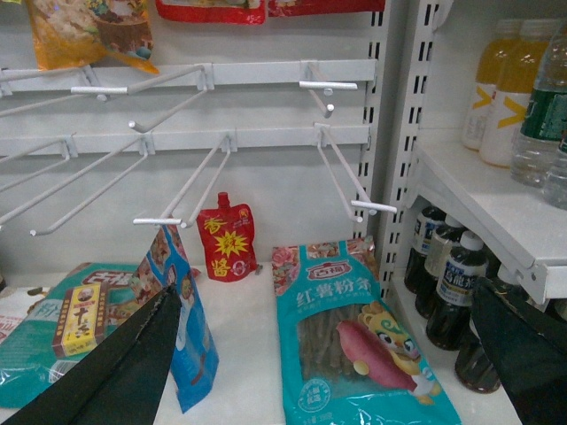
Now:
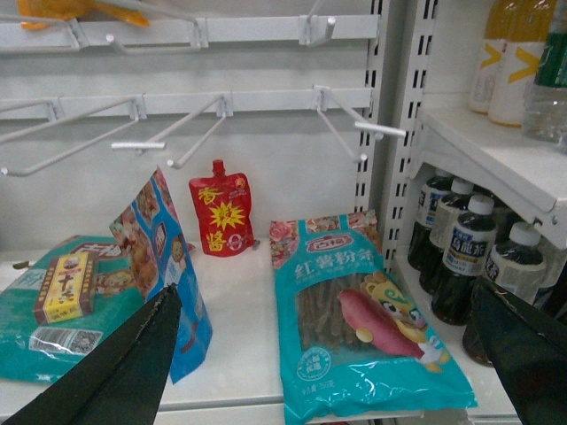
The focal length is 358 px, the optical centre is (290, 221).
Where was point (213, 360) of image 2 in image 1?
[219, 389]
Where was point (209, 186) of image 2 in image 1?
[214, 217]
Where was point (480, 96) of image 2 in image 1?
[472, 134]
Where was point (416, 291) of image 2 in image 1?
[412, 315]
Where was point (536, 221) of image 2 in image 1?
[518, 274]
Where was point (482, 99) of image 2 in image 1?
[474, 137]
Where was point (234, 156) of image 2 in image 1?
[237, 185]
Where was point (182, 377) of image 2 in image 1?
[191, 406]
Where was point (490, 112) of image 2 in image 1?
[481, 150]
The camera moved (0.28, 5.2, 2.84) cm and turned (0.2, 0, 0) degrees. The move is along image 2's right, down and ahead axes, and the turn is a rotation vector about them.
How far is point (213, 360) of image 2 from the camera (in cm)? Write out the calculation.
Match in image 1: (219, 389)
Lens distortion: small
With the camera's turn undone = (219, 389) rotated by (-0.2, 0, 0) degrees = (219, 391)
Disparity in y = 391 - 360 = 31 px
Pixels from centre = 391 - 221 = 170 px
Depth = (focal length * move down - pixels from centre * move ahead) / disparity = (358 * 5.2 - 170 * 2.84) / 31 = (1861.6 - 482.8) / 31 = 1378.8 / 31 = 44.5 cm
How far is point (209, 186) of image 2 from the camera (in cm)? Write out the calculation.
Match in image 1: (214, 217)
Lens distortion: small
With the camera's turn undone = (214, 217) rotated by (-0.2, 0, 0) degrees = (214, 218)
Disparity in y = 218 - 186 = 32 px
Pixels from centre = 218 - 221 = -3 px
Depth = (focal length * move down - pixels from centre * move ahead) / disparity = (358 * 5.2 - (-3) * 2.84) / 32 = (1861.6 - (-8.52)) / 32 = 1870.12 / 32 = 58.4 cm
